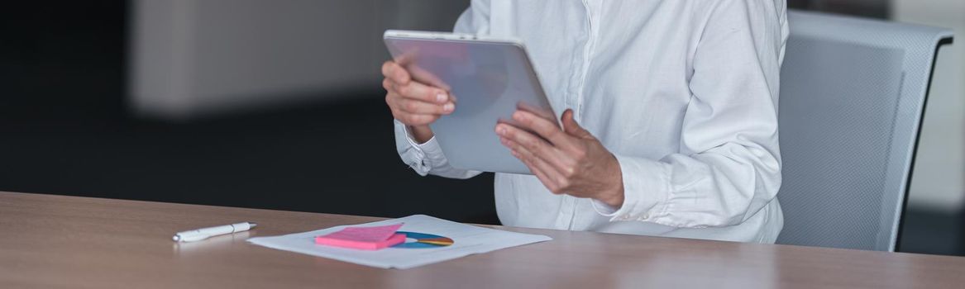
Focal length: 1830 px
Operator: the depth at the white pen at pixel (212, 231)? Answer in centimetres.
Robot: 214.7
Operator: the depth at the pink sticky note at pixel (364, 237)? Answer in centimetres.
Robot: 211.6
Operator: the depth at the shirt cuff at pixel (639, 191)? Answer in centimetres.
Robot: 220.4
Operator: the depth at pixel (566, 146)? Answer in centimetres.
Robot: 213.3
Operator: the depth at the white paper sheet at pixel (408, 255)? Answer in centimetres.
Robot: 205.4
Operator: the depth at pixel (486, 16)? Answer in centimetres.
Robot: 272.2
